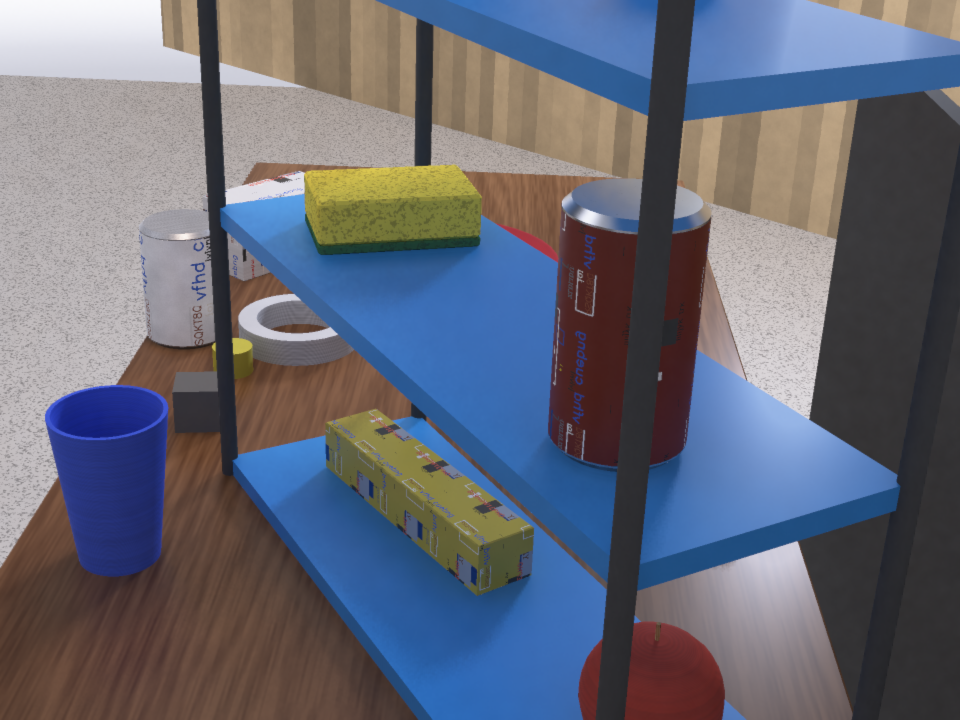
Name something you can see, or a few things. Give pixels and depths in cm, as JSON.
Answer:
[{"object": "can", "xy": [177, 278], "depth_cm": 119.6}]

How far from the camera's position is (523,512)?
972 millimetres

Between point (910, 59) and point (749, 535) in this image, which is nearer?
point (910, 59)

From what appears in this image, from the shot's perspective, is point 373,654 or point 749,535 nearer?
point 749,535

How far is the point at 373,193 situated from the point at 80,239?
3261mm

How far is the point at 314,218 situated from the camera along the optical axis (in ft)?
2.861

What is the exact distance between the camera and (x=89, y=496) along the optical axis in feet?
2.864

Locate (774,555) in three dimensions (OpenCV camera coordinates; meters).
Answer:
(0.206, 0.137, 0.956)

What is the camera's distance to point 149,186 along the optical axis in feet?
14.409

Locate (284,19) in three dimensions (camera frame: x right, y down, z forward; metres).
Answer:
(-0.799, -1.391, 5.586)

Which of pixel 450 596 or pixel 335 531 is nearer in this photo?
pixel 450 596

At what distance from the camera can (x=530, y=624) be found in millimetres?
852

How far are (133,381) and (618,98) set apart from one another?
0.762m

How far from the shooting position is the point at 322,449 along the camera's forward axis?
3.428ft

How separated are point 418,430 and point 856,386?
753 mm

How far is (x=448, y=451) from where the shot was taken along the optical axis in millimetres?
1049

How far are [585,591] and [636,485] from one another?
1.206ft

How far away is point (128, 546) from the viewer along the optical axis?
89.7 centimetres
